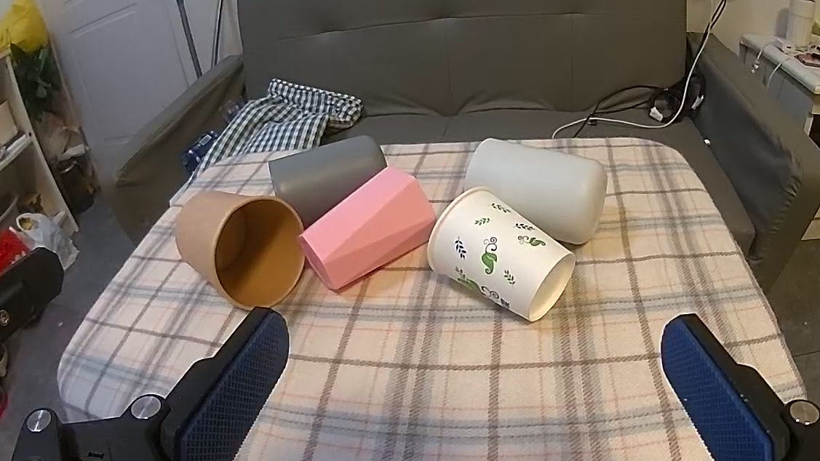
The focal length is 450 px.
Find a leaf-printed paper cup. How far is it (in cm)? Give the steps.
Location: (483, 245)
Edges: (440, 214), (555, 300)
Size in pixels = sqrt((555 - 440)^2 + (300 - 214)^2) = 144 px
Real size ≈ 9.9 cm
Depth = focal length * real size / size in pixels = 450 * 9.9 / 144 = 30.9 cm
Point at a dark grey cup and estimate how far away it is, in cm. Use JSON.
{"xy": [313, 179], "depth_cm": 36.4}
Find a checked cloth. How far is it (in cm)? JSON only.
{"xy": [423, 409], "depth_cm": 24.2}
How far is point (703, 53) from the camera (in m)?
0.920
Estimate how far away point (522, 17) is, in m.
0.980
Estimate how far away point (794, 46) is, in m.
0.918
